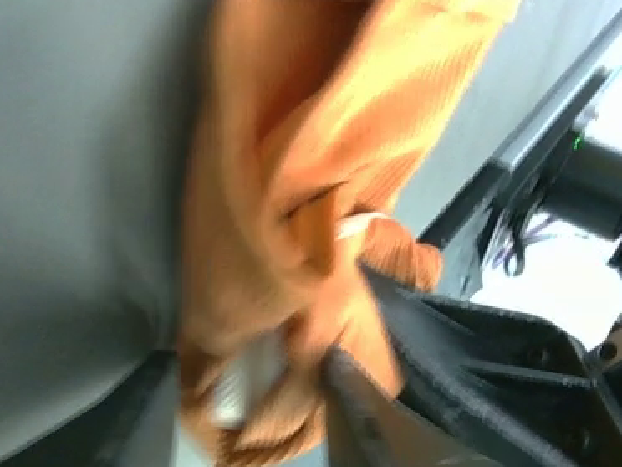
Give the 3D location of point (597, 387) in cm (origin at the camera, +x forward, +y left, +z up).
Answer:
(18.3, -7.8, -4.2)

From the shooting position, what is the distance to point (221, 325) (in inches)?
5.09

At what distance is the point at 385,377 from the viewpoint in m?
0.16

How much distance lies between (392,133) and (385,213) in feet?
0.12

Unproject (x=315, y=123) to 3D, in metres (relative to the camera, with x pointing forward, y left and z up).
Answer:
(0.117, 0.000, 0.019)

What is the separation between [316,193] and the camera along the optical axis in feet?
0.42

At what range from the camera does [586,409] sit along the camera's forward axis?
0.599ft

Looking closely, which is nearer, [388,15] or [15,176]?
[15,176]

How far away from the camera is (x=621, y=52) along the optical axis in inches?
21.97

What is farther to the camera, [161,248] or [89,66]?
[161,248]

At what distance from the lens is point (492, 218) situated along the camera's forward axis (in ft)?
1.40

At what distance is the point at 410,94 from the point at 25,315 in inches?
3.55

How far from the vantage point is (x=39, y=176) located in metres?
0.09

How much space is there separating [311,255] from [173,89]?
4.0 centimetres

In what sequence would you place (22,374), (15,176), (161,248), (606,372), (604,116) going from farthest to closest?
(604,116), (606,372), (161,248), (22,374), (15,176)

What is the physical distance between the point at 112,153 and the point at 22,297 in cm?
2.8

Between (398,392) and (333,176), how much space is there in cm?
6.8

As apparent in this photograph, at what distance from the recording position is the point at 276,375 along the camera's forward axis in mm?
141

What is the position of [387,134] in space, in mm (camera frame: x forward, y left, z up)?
(142, -16, 21)

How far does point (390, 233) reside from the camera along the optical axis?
0.599 ft

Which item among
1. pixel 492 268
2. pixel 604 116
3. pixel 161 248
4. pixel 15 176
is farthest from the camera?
pixel 604 116

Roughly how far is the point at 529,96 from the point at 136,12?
31.2 cm

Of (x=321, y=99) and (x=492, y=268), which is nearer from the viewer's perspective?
(x=321, y=99)
